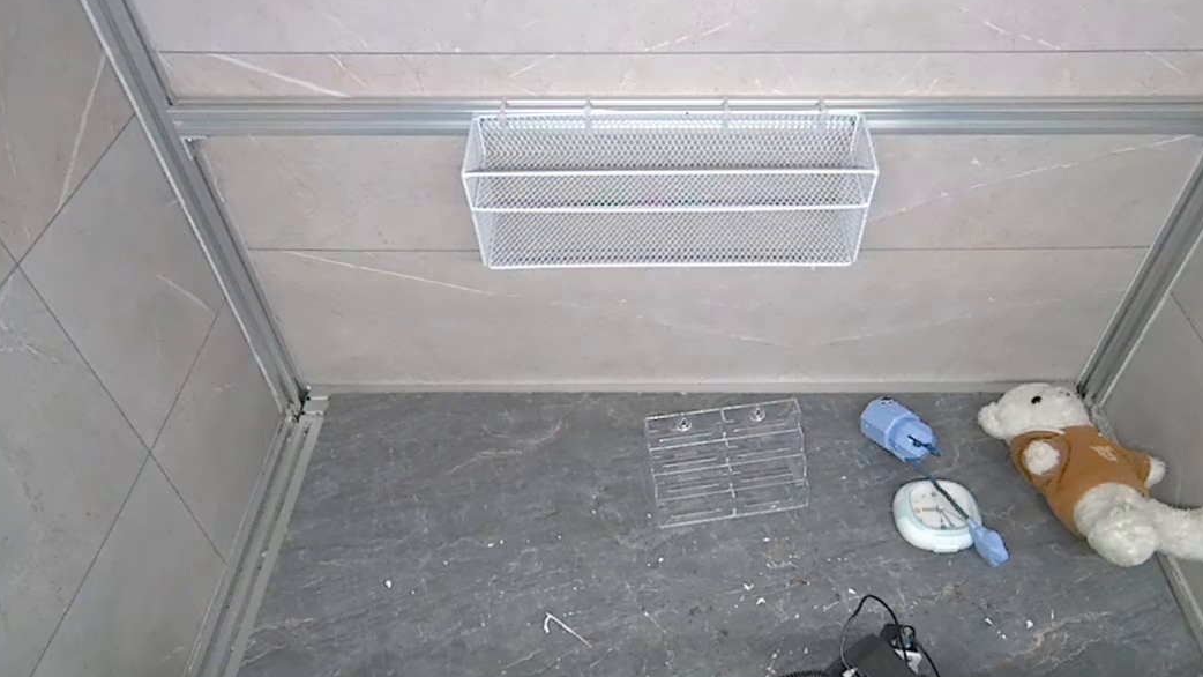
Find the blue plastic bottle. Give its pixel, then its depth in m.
(901, 430), 1.105 m
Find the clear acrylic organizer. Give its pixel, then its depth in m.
(738, 460), 1.101 m
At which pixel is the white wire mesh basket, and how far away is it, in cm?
(540, 205), 95.6 cm
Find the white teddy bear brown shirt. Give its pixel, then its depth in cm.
(1107, 492), 101.1 cm
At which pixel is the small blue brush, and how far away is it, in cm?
(988, 542), 101.1 cm
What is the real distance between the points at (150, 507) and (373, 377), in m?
0.399
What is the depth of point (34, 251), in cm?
75.9
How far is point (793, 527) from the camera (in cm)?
107.9
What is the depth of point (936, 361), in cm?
124.3
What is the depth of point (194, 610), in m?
1.034
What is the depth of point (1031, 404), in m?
1.111
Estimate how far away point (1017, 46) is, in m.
0.893
